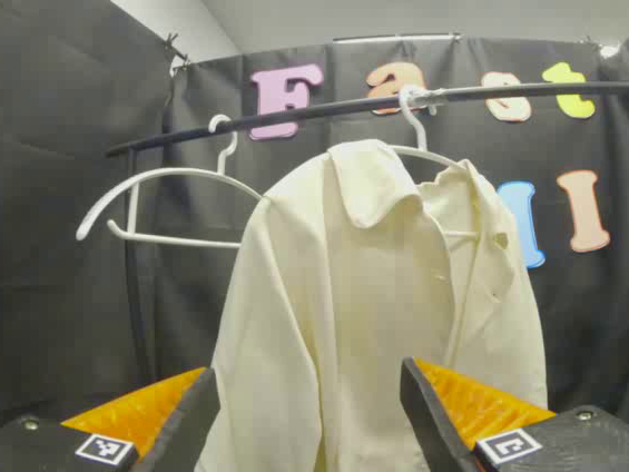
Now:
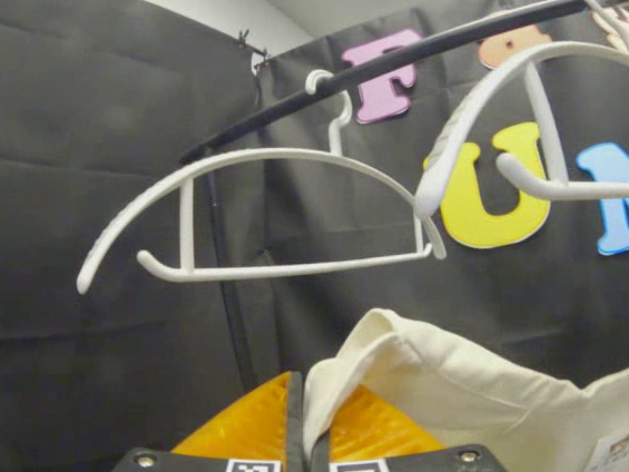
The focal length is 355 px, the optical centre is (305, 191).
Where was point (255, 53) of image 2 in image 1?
[177, 56]
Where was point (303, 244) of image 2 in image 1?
[187, 230]
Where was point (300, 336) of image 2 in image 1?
[171, 308]
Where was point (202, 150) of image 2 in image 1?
[125, 150]
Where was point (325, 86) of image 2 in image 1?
[221, 127]
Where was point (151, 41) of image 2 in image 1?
[93, 32]
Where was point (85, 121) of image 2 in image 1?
[24, 99]
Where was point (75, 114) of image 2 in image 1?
[18, 91]
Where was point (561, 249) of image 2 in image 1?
hidden
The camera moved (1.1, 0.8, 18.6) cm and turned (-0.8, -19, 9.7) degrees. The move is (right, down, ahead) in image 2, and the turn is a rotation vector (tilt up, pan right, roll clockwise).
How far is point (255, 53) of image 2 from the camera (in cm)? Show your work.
In image 1: (177, 56)
Lens distortion: too large to triangulate
Estimated depth ≈ 144.9 cm
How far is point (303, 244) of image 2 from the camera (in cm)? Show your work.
In image 1: (187, 230)
Lens distortion: too large to triangulate
Estimated depth ≈ 102.5 cm
